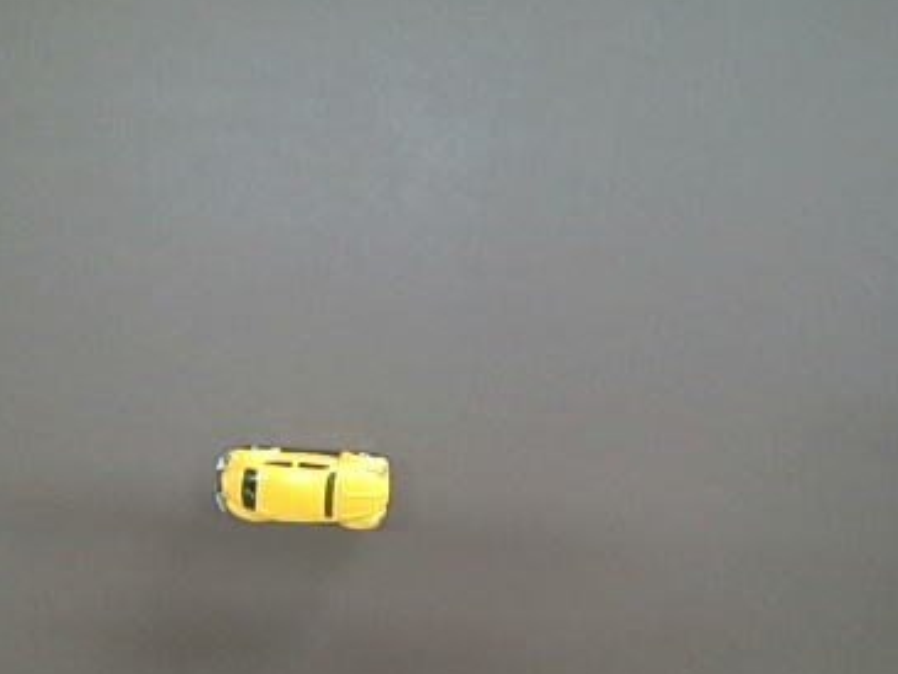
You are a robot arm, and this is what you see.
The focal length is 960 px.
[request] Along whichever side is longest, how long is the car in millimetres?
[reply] around 109 millimeters
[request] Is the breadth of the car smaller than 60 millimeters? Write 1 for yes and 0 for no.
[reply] 1
